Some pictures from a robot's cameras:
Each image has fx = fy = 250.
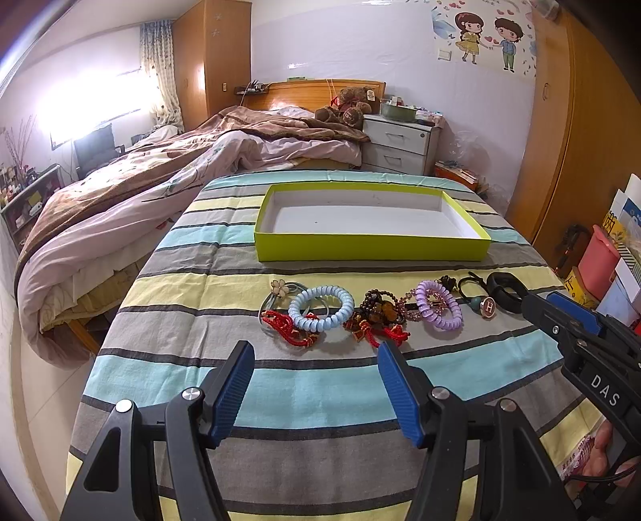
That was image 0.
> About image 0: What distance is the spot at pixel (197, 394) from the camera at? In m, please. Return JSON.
{"answer_m": 0.071}
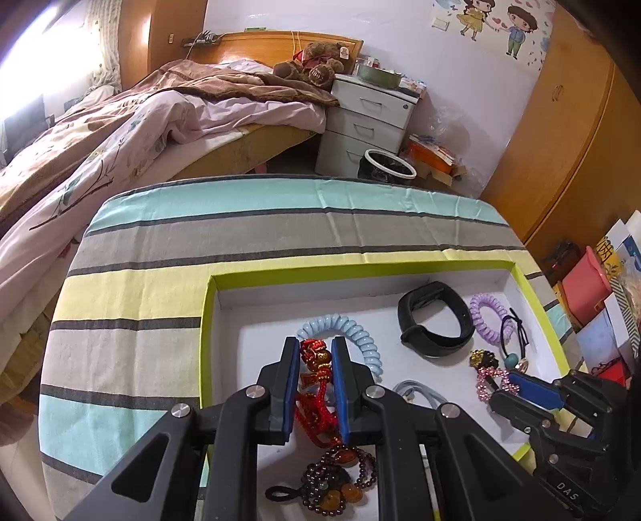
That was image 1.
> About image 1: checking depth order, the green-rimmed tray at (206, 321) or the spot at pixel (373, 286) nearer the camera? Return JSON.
{"answer": "green-rimmed tray at (206, 321)"}
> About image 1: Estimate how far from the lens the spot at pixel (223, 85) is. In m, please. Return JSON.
{"answer_m": 0.625}
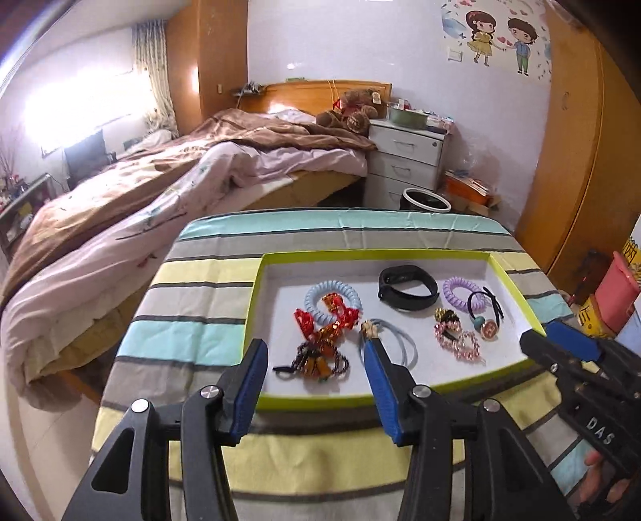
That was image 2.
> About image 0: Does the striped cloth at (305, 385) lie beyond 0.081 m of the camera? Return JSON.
{"answer": true}
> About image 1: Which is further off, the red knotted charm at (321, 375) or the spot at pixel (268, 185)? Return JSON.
{"answer": "spot at pixel (268, 185)"}
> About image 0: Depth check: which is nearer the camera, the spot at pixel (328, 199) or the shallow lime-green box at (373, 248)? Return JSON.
{"answer": "shallow lime-green box at (373, 248)"}
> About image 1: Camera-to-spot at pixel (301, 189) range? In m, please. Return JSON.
{"answer_m": 0.241}
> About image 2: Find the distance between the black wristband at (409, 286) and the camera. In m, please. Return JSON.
{"answer_m": 0.260}
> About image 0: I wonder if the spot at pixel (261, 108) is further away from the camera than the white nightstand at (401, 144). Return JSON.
{"answer": true}
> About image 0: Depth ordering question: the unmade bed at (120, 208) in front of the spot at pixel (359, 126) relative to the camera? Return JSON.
{"answer": true}
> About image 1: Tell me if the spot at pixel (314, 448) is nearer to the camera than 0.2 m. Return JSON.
{"answer": true}
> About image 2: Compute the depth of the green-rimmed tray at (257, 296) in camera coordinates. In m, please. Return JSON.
{"answer_m": 0.217}
